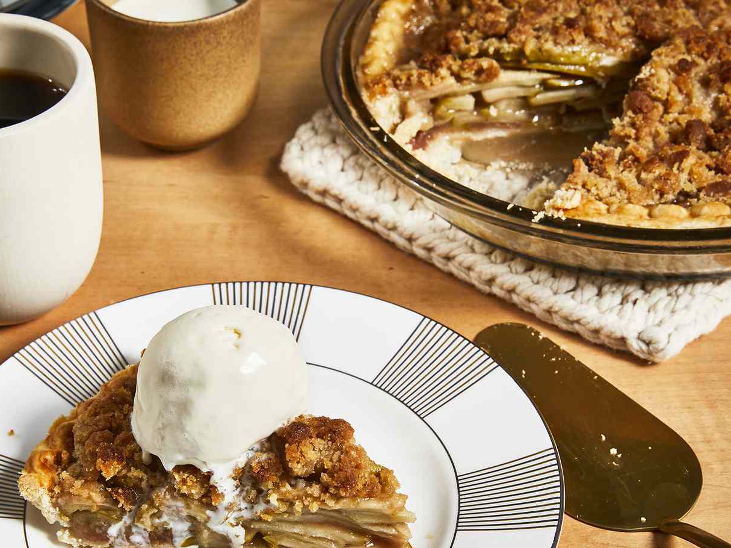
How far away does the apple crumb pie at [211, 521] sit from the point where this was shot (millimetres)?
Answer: Looking through the camera, the apple crumb pie at [211, 521] is about 462 millimetres away.
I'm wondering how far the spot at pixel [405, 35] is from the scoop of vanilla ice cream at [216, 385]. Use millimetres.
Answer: Between the scoop of vanilla ice cream at [216, 385] and the spot at pixel [405, 35], the distance is 275 millimetres.
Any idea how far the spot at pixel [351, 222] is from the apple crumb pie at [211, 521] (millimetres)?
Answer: The distance separating the spot at pixel [351, 222] and the apple crumb pie at [211, 521] is roughly 181 millimetres.
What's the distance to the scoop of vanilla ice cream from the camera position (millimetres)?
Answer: In this image, the depth of the scoop of vanilla ice cream is roughly 453 millimetres.
